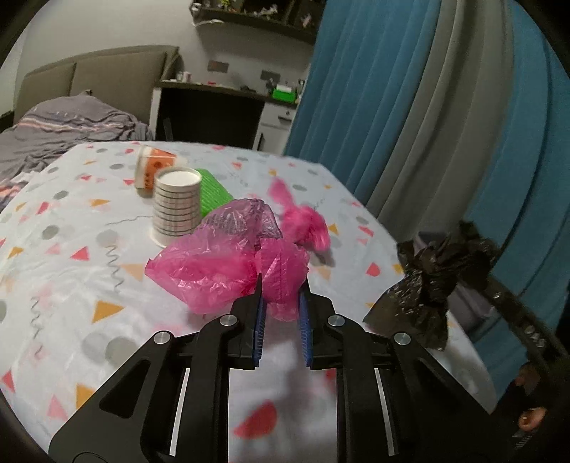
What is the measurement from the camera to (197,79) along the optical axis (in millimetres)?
1369

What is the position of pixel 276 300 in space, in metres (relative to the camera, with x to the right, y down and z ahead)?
(-0.003, 0.036, 0.101)

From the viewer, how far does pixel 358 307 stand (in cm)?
23.3

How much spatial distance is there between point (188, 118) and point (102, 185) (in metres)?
1.334

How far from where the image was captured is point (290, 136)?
129.5 centimetres

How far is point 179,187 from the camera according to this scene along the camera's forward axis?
0.637 feet

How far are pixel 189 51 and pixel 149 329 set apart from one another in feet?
6.319

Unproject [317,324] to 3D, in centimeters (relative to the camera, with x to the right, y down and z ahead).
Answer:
(1.4, 3.8, 7.8)

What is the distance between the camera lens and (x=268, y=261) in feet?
0.358

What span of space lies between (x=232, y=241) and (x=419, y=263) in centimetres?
16.0

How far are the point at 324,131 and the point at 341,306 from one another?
926 millimetres

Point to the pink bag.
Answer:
(221,263)

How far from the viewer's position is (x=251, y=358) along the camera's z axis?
2.49 inches

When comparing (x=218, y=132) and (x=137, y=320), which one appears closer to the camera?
(x=137, y=320)

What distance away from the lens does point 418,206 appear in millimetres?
528

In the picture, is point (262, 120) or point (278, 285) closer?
point (278, 285)

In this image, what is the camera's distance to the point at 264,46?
52.58 inches

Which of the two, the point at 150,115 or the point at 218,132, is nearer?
the point at 150,115
